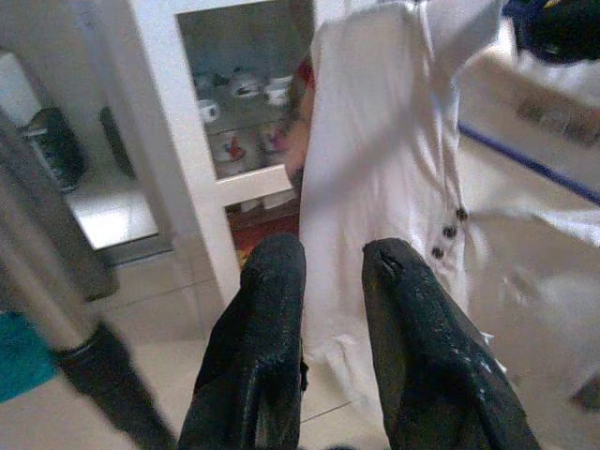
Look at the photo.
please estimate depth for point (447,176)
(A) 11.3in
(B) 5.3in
A
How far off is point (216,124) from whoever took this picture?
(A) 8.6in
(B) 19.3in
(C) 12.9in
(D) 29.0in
D
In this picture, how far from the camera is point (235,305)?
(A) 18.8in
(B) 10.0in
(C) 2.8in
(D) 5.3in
C
